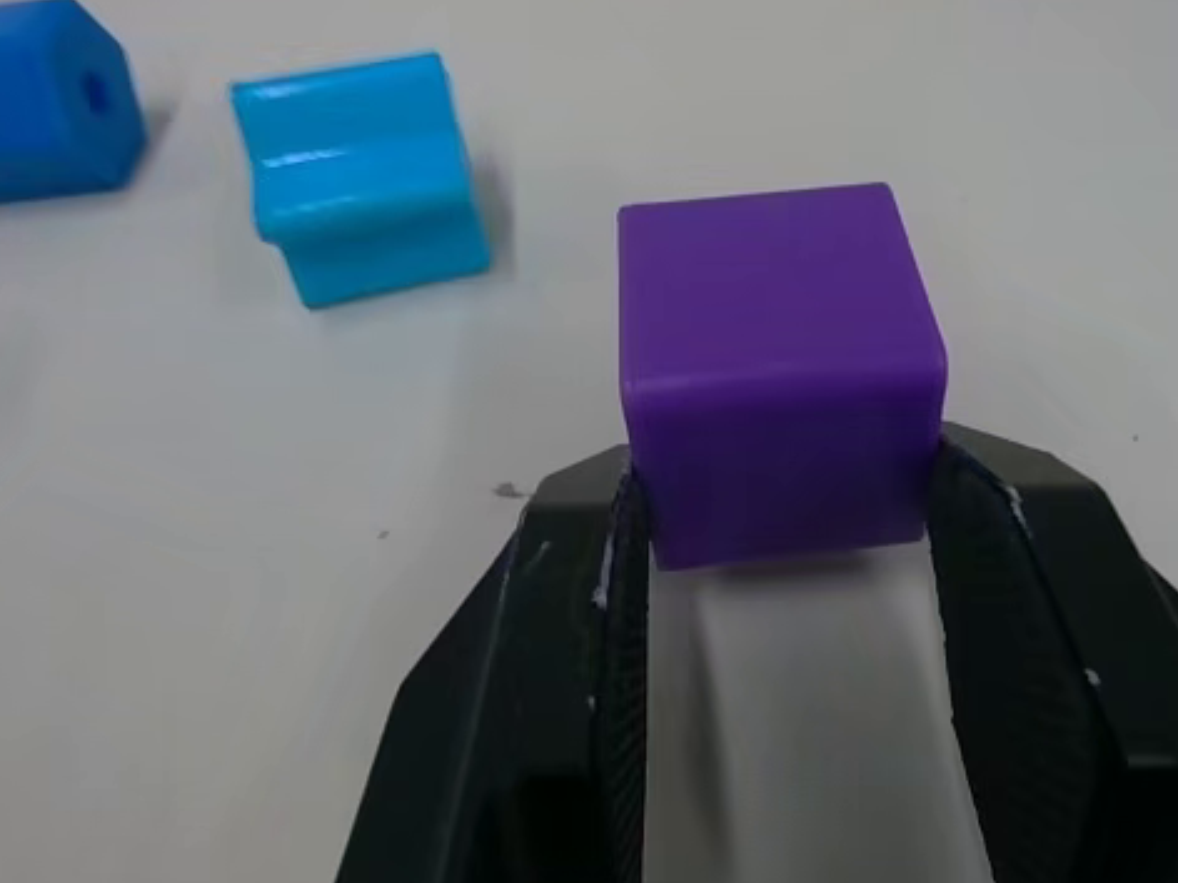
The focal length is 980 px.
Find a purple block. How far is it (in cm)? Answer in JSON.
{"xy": [777, 370], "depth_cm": 8.7}
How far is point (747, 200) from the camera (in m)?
0.109
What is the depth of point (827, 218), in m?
0.105
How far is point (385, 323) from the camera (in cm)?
15.7
